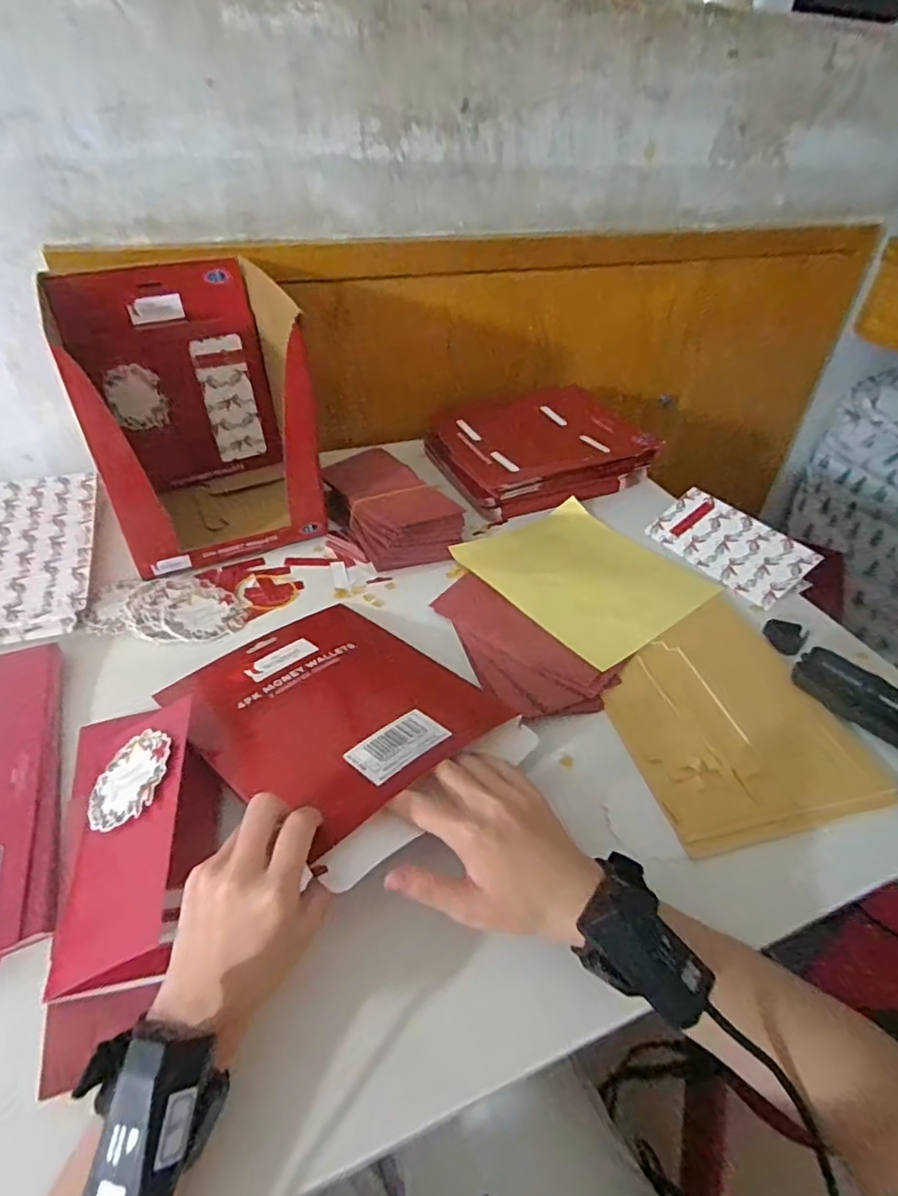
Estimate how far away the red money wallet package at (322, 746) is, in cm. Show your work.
Edges: (254, 639), (416, 838)
True span ≈ 20.3 cm
Span in the image = √((416 − 254)² + (838 − 639)²) = 257 px
Focal length ≈ 590 px
Depth = focal length × true span / span in the image = 590 × 20.3 / 257 = 46.6 cm
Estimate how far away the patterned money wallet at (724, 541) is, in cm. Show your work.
Edges: (661, 514), (803, 591)
True span ≈ 18.8 cm
Span in the image = √((803 − 661)² + (591 − 514)²) = 162 px
Depth = focal length × true span / span in the image = 590 × 18.8 / 162 = 68.5 cm
